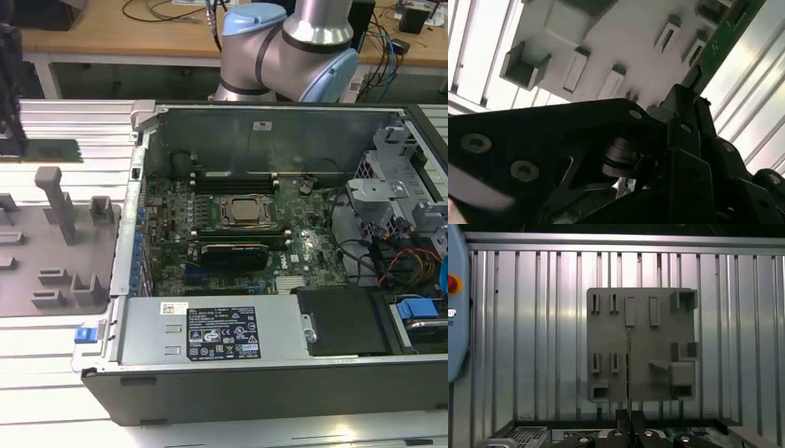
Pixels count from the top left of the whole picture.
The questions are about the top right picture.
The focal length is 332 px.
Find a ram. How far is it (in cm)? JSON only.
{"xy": [730, 32], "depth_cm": 16.2}
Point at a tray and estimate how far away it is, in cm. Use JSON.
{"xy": [632, 3], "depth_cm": 35.9}
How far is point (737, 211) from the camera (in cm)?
9.6
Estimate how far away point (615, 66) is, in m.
0.40
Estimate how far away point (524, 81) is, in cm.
38.4
